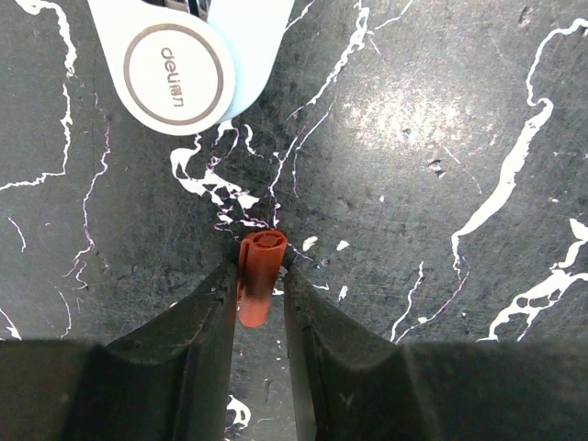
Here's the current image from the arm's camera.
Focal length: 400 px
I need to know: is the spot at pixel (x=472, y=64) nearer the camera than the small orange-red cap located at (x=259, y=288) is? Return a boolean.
True

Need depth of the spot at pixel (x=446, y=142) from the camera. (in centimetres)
12.1 cm

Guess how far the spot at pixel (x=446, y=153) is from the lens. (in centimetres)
12.3 cm

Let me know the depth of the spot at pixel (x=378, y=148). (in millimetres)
121 mm

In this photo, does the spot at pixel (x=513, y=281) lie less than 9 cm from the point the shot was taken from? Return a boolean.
False

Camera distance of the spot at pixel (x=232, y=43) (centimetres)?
7.9 cm

